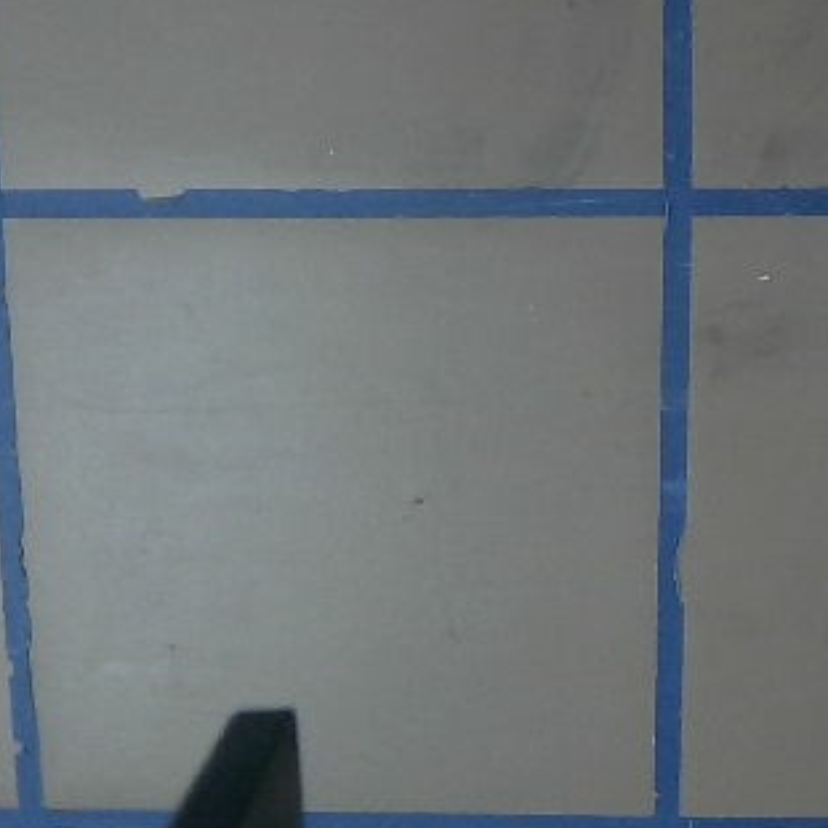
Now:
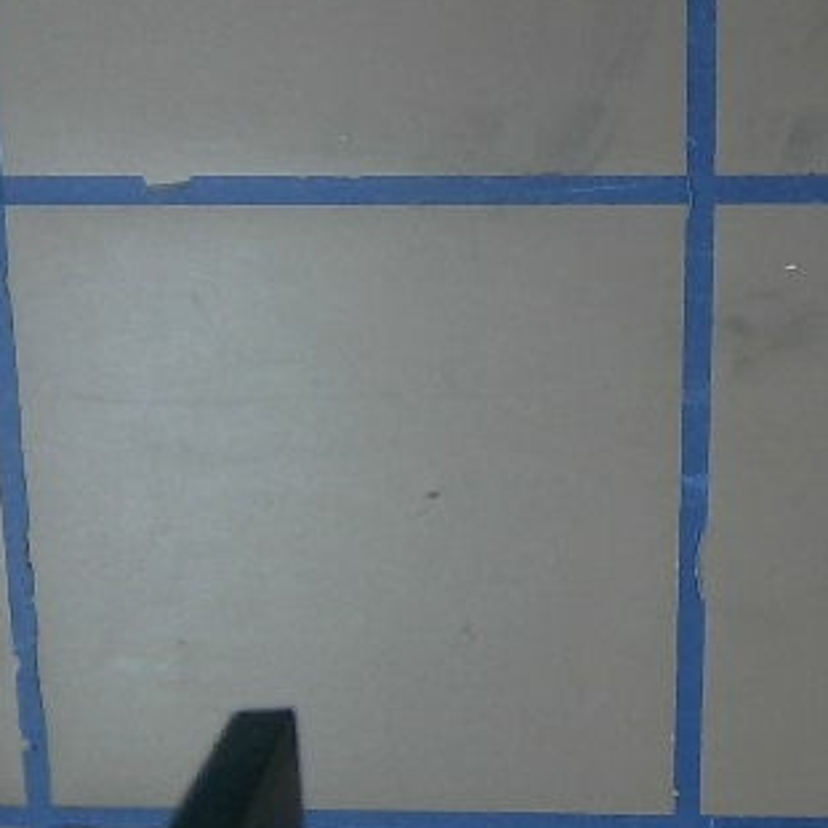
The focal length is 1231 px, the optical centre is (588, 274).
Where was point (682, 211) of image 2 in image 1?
[660, 223]
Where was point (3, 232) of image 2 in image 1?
[2, 244]
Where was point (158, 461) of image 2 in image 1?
[150, 468]
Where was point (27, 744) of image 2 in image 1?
[20, 747]
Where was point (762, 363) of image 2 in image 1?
[738, 371]
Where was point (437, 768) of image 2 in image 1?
[423, 770]
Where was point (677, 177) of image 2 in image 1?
[655, 190]
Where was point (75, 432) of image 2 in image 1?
[70, 439]
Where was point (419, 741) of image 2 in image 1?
[404, 743]
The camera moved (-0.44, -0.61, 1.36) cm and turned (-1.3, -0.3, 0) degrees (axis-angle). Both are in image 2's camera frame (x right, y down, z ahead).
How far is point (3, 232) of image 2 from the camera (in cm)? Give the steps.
Same point in image 1: (2, 244)
Lens distortion: small
Corrected for the turn = (2, 244) rotated by (1.3, 0.3, 0) degrees = (9, 216)
Shift in y = 216 − 232 = -16 px
Pixels from centre = 216 − 274 = -58 px
Depth = (focal length × move down − pixels from centre × move ahead) ÷ shift = (1231 × (-0.61) − (-58) × 1.36) ÷ (-16) = (-750.91 − (-78.88)) ÷ (-16) = -672.03 ÷ (-16) = 42.0 cm
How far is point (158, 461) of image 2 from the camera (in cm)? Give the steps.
Same point in image 1: (150, 468)
Lens distortion: small
Corrected for the turn = (150, 468) rotated by (1.3, 0.3, 0) degrees = (159, 439)
Shift in y = 439 − 461 = -22 px
Pixels from centre = 439 − 274 = 165 px
Depth = (focal length × move down − pixels from centre × move ahead) ÷ shift = (1231 × (-0.61) − 165 × 1.36) ÷ (-22) = (-750.91 − 224.4) ÷ (-22) = -975.31 ÷ (-22) = 44.3 cm
